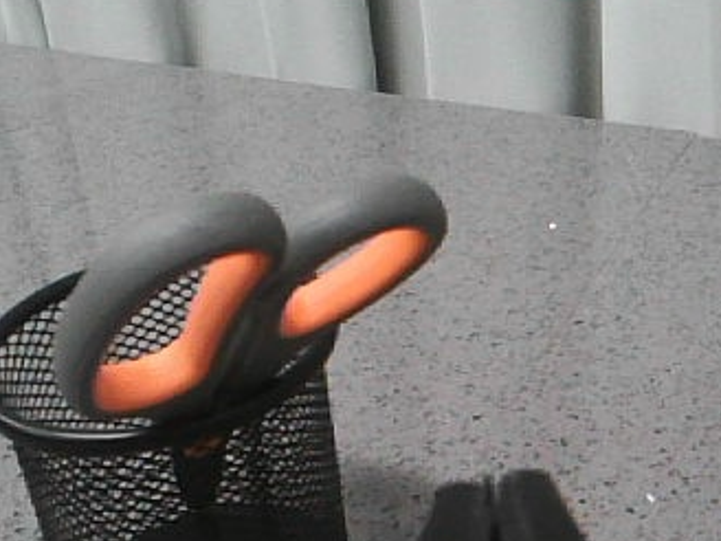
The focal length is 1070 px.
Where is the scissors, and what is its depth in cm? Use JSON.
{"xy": [278, 286], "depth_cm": 22.1}
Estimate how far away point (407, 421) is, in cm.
39.7
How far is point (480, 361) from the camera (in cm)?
42.9
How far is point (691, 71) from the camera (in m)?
0.622
